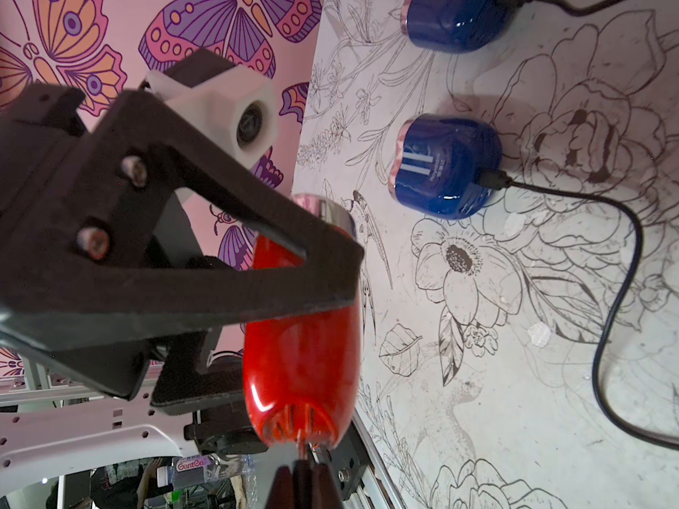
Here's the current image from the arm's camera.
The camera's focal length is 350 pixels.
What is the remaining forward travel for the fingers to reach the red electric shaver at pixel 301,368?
~8 millimetres.
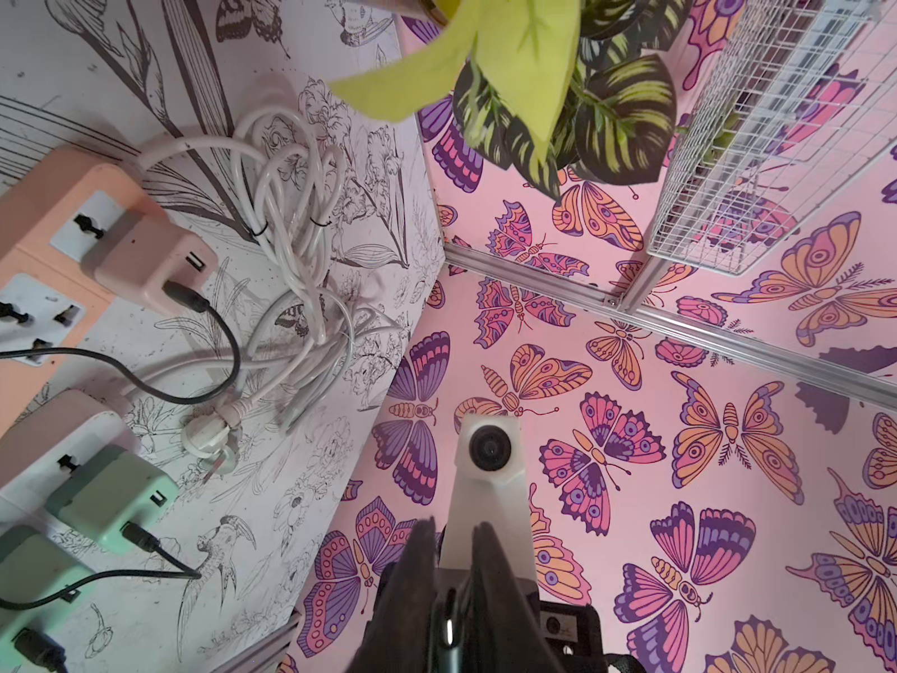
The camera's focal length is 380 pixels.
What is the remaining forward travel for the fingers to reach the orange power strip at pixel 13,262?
~102 millimetres.
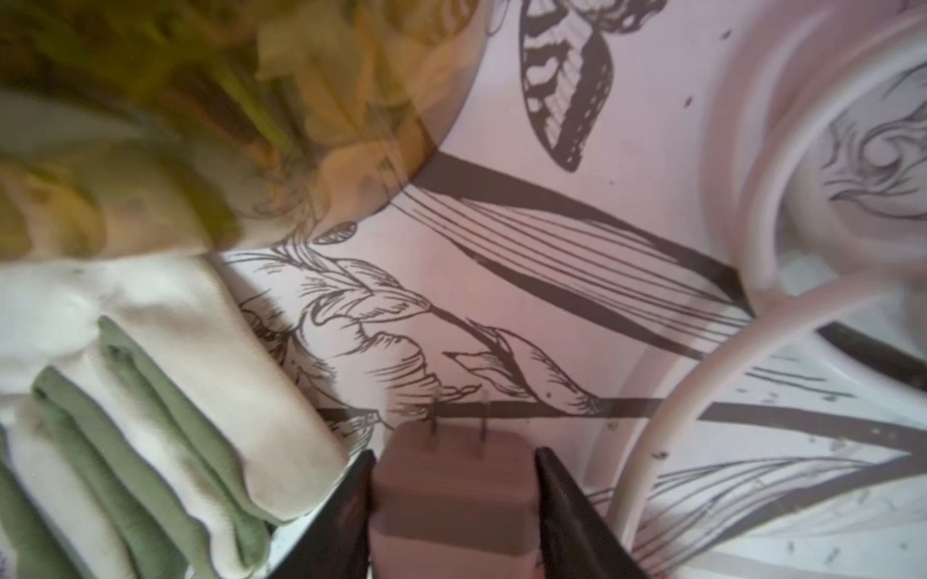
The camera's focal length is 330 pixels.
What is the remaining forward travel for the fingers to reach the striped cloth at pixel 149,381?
~13 millimetres.
